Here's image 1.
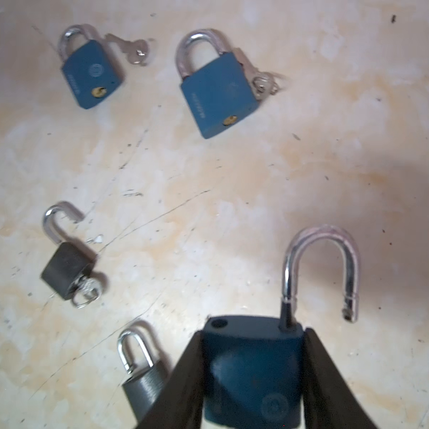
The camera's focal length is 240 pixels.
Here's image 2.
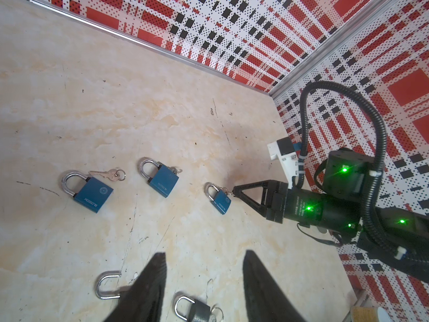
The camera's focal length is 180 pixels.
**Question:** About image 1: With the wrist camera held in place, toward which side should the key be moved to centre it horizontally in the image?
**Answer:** right

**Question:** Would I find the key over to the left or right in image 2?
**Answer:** left

